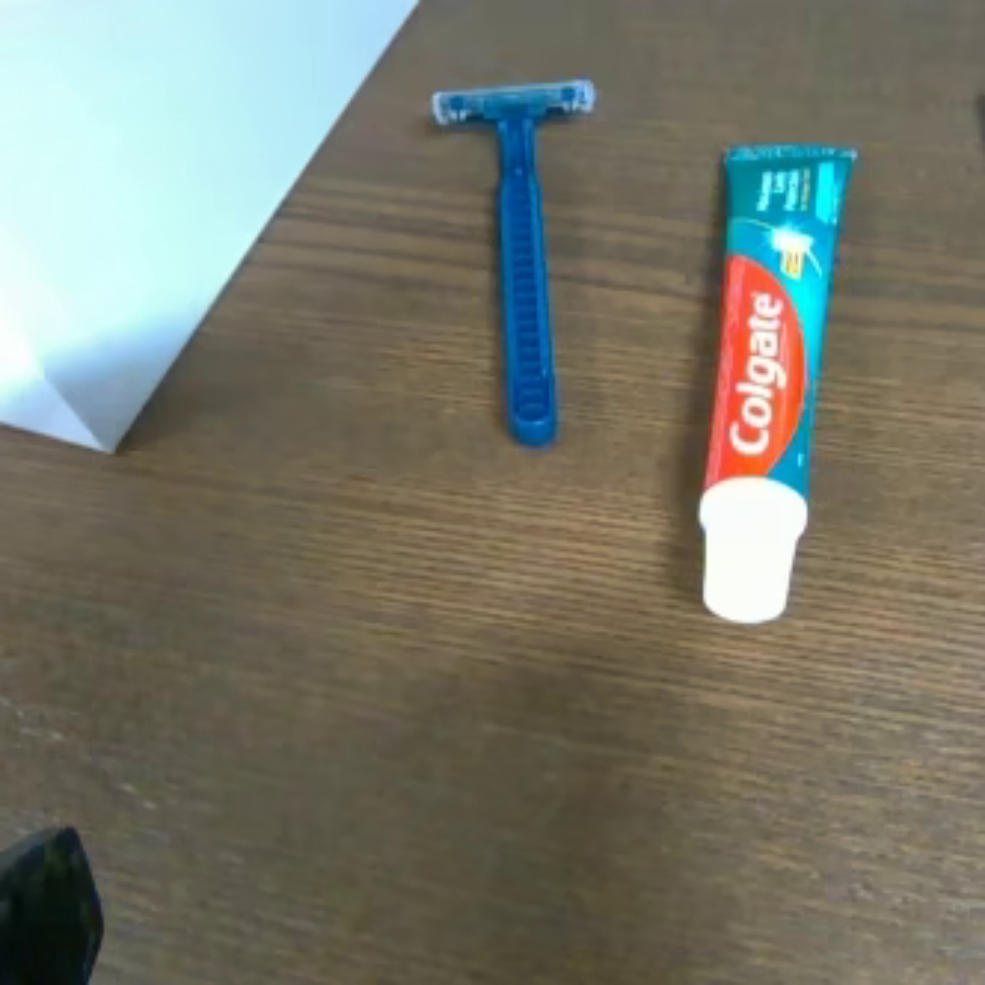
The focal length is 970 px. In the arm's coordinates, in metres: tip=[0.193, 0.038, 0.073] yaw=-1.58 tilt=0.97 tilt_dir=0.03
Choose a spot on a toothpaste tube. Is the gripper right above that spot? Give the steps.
Toothpaste tube: pixel (787, 179)
Where the gripper would land: (583, 979)
Error right in the image ≈ 0.054 m
Error up in the image ≈ 0.189 m
Image right, in the arm's axes = (cos(yaw), sin(yaw)) = (cos(-1.58), sin(-1.58)) = (-0.009, -1.000)
Image up, in the arm's axes = (-sin(yaw), cos(yaw)) = (1.000, -0.009)
Move = error right * image right + error up * image up = 0.054 * (-0.009, -1.000) + 0.189 * (1.000, -0.009) = (0.189, -0.056) m
Goal = tip + move = (0.193, 0.038) + (0.189, -0.056) = (0.382, -0.018) m
Length of the move = sqrt(0.189^2 + (-0.056)^2) = 0.197 m
Lined up (within 0.02 m)? 0.197 >= 0.02, so no
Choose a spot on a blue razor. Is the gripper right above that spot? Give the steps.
Blue razor: pixel (511, 105)
Where the gripper would land: (583, 979)
Error right in the image ≈ -0.020 m
Error up in the image ≈ 0.230 m
Image right, in the arm's axes = (cos(yaw), sin(yaw)) = (cos(-1.58), sin(-1.58)) = (-0.009, -1.000)
Image up, in the arm's axes = (-sin(yaw), cos(yaw)) = (1.000, -0.009)
Move = error right * image right + error up * image up = -0.020 * (-0.009, -1.000) + 0.230 * (1.000, -0.009) = (0.230, 0.018) m
Goal = tip + move = (0.193, 0.038) + (0.230, 0.018) = (0.423, 0.056) m
Length of the move = sqrt(0.230^2 + 0.018^2) = 0.231 m
Lined up (within 0.02 m)? 0.231 >= 0.02, so no
